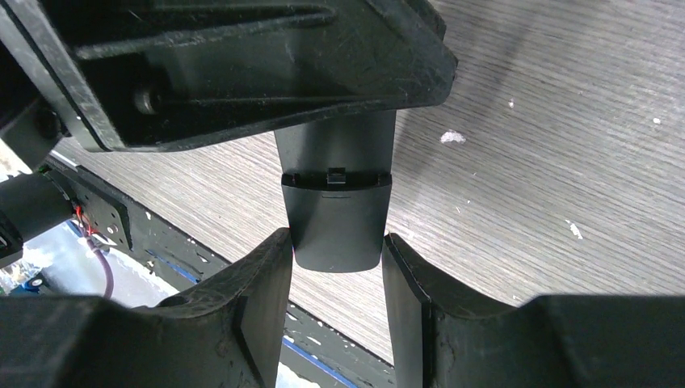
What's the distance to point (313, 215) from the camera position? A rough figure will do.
13 cm
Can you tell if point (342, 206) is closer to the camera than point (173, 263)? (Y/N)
Y
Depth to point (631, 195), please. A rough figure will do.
13 cm
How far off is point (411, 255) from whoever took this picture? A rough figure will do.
11 cm
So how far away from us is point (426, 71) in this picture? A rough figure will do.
8 cm
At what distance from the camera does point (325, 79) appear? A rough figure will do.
8 cm
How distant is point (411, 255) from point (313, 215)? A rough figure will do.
4 cm
